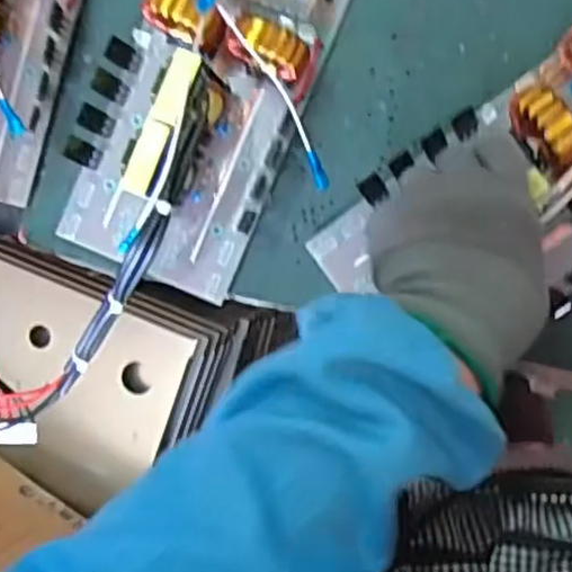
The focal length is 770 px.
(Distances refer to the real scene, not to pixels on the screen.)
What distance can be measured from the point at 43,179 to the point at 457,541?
0.370m

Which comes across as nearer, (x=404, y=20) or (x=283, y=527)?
(x=283, y=527)

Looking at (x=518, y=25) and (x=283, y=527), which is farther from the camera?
(x=518, y=25)

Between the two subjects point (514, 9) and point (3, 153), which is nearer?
point (514, 9)

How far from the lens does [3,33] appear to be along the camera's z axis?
55.7cm

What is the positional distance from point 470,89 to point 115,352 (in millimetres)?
474

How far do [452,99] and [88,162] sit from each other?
245mm

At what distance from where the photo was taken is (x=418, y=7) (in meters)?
0.508

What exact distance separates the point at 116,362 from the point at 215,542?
0.555 metres

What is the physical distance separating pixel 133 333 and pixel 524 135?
48.7 centimetres

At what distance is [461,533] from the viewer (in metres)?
0.360

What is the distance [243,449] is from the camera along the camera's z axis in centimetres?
30.1

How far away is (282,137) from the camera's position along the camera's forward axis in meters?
0.503

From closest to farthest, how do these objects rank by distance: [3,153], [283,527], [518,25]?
[283,527] < [518,25] < [3,153]

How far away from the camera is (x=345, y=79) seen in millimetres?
511

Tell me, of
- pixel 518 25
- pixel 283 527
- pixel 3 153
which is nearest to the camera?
pixel 283 527

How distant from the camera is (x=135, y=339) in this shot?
0.819 meters

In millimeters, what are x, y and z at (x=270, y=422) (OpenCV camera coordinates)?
(-5, 54, 306)

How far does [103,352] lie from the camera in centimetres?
80.4

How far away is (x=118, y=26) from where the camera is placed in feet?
1.821

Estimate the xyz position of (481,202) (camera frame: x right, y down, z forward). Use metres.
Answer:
(0.097, -0.041, 0.371)

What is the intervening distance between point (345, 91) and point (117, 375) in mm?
429

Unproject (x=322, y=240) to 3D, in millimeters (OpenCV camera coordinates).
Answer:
(25, -30, 503)
